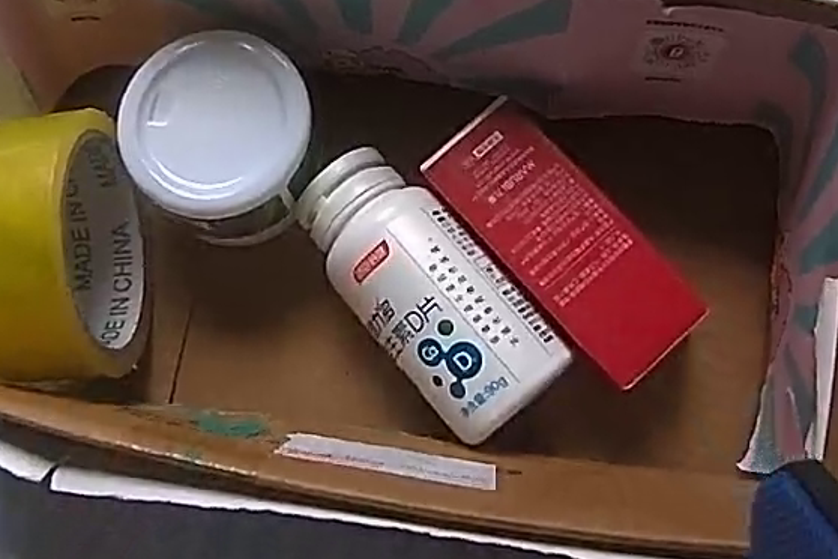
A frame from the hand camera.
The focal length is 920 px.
Suppose another picture is butted against this photo's left edge. Is the cardboard box at (x=717, y=105) nearer that shared border than the opposite edge?

No

Would the test x < width / 2 evaluate to true for the cardboard box at (x=717, y=105)?

No

If I'm setting the cardboard box at (x=717, y=105) down, will it need less room than the white-lidded jar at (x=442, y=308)?

No

